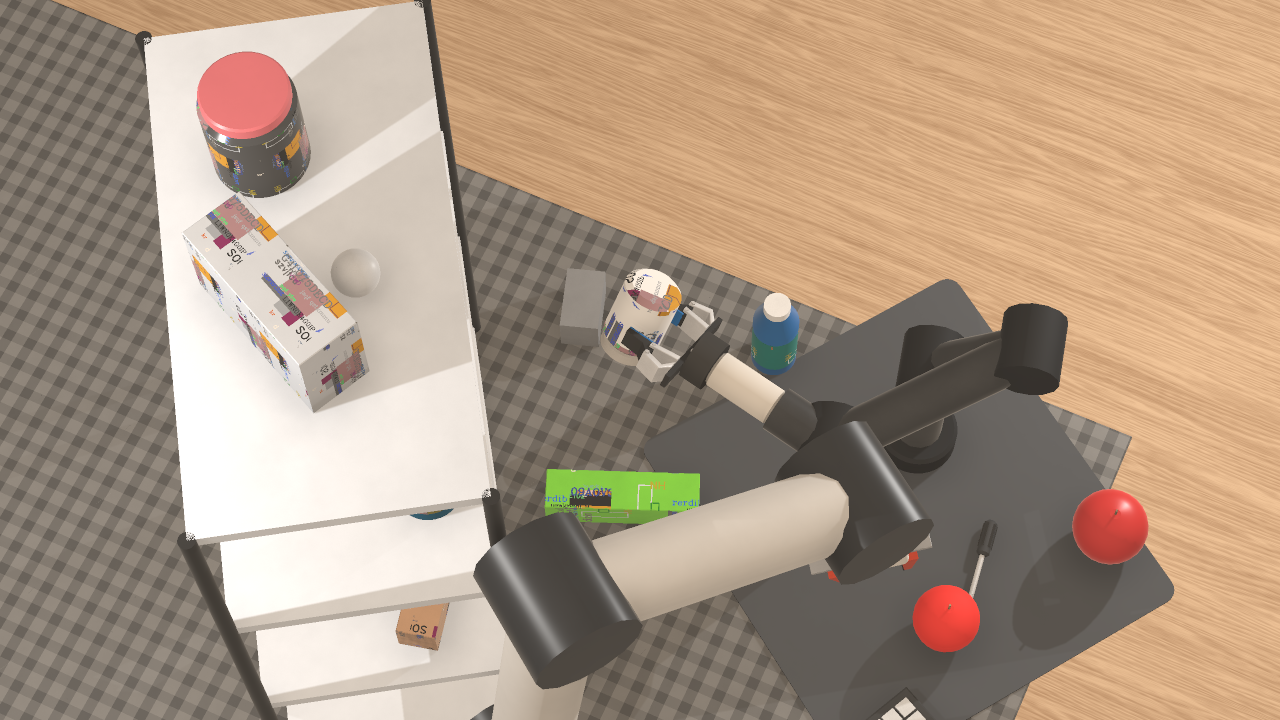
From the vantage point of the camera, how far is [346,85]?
7.866ft

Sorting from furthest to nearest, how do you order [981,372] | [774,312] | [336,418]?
[774,312] → [981,372] → [336,418]

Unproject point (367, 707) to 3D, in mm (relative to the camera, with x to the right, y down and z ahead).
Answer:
(-294, 375, 2858)

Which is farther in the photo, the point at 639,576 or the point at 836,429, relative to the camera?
the point at 836,429

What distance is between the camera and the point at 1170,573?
146.00 inches

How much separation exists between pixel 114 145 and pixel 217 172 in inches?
34.39

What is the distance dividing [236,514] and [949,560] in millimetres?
989

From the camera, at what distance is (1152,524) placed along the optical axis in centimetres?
374.0

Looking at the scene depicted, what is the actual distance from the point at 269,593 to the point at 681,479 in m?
0.636

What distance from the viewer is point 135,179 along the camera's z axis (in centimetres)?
315.2

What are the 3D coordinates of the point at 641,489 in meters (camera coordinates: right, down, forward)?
(0.002, 0.143, 2.928)

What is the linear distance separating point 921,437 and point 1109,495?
21.4cm

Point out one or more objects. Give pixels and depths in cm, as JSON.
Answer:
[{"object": "jar", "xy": [253, 124], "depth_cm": 224.6}, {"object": "block", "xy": [583, 307], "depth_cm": 301.9}]

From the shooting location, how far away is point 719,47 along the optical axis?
407.8 cm

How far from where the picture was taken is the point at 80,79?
3.211m

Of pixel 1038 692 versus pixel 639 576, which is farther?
pixel 1038 692

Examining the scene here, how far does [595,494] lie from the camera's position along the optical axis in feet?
9.599

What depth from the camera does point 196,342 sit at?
2.291 meters
